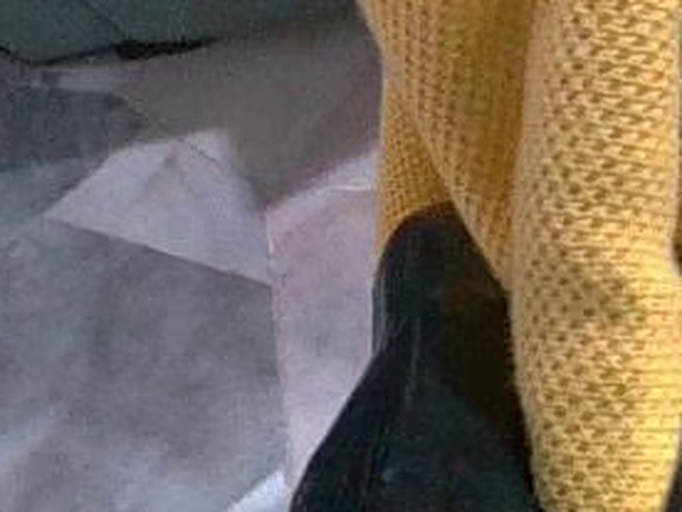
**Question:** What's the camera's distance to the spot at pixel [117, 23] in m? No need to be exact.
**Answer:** Around 1.04 m

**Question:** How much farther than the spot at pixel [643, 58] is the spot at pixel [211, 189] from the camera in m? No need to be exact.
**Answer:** Around 0.97 m

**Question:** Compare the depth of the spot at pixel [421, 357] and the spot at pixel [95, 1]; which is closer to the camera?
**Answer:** The spot at pixel [421, 357]

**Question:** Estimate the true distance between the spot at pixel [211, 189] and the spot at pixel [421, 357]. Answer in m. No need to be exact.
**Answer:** Around 0.97 m

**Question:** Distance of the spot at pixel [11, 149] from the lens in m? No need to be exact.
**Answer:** Around 1.15 m

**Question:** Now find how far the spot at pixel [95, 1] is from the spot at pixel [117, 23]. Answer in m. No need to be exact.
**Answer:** Around 0.04 m

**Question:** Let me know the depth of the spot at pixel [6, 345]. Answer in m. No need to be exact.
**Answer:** Around 1.02 m

